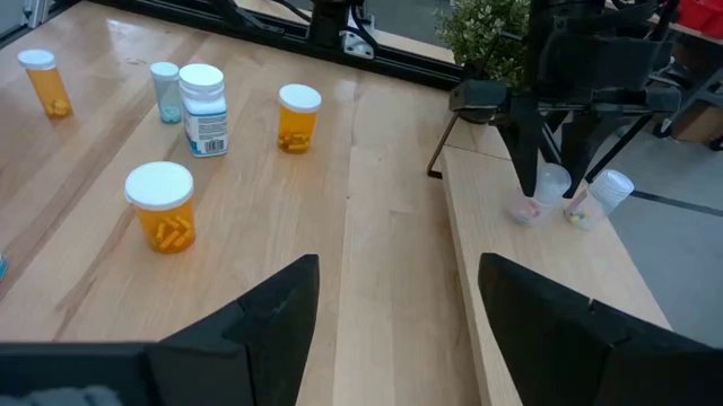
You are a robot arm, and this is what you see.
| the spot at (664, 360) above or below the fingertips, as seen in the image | below |
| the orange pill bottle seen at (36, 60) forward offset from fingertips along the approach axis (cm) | 26.3 |
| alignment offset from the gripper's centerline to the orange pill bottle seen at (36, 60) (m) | left: 0.313, up: 0.063 |
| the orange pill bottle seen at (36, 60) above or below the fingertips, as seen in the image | above |
